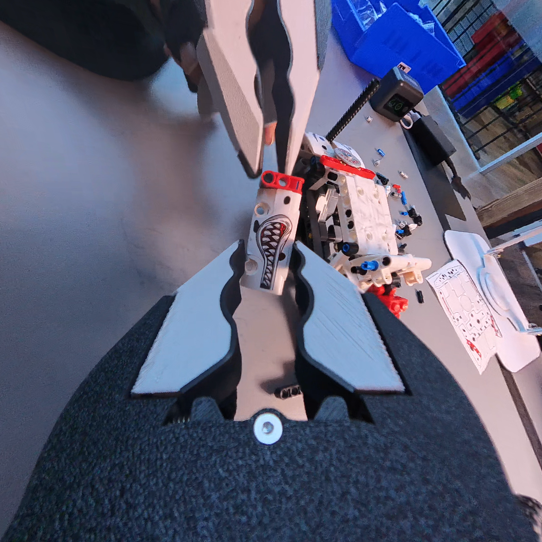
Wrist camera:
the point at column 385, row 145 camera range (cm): 43.0
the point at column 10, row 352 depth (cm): 12.2
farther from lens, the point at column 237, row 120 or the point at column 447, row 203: point at column 447, row 203
